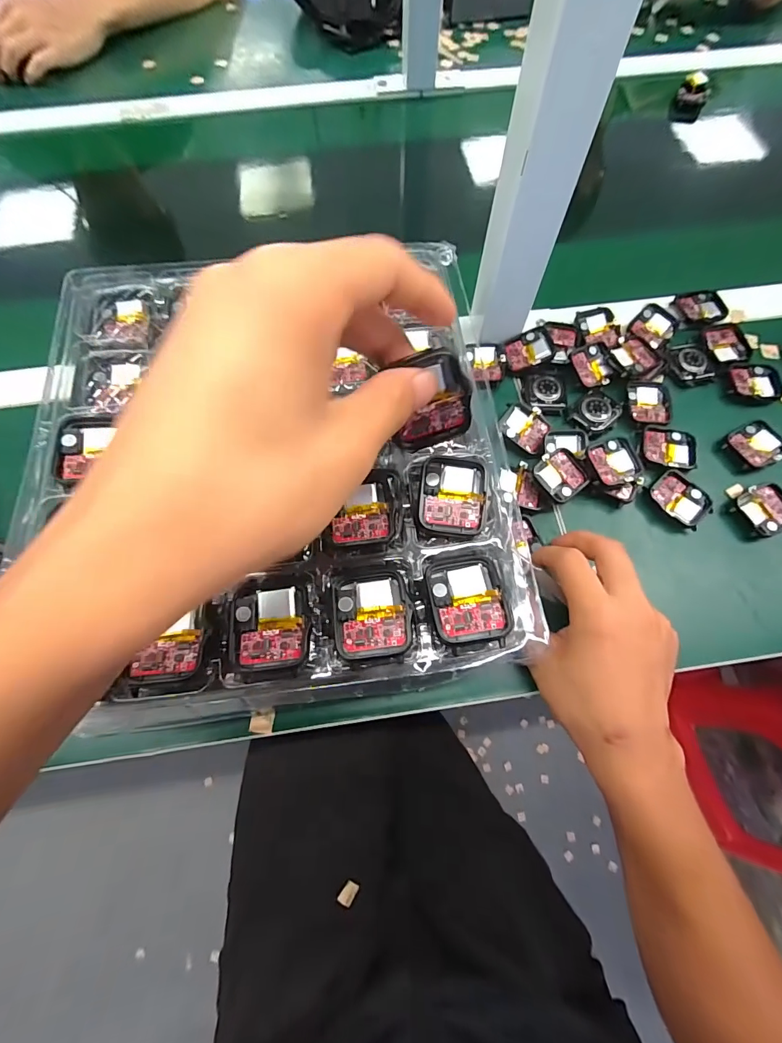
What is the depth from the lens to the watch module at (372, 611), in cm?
20.4
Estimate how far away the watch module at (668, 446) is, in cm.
34.6
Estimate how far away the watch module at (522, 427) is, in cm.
34.7
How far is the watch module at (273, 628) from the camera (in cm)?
20.0
